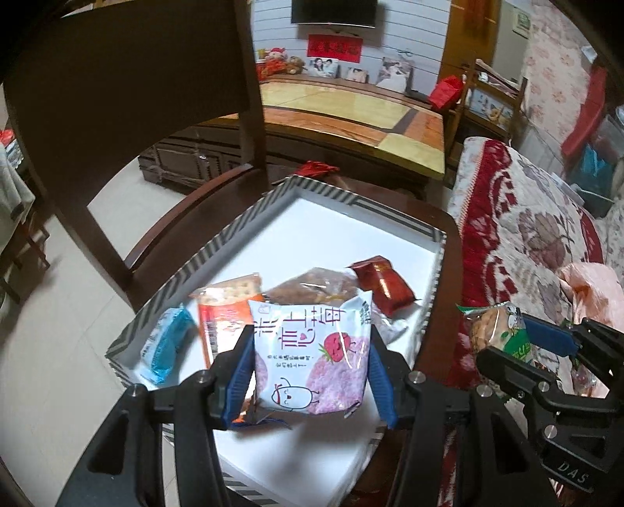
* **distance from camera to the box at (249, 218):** 27.6cm.
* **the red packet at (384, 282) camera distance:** 21.9cm.
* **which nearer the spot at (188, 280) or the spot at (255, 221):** The spot at (188, 280).
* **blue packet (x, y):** (167, 343)
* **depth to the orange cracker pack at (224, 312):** 17.8cm.
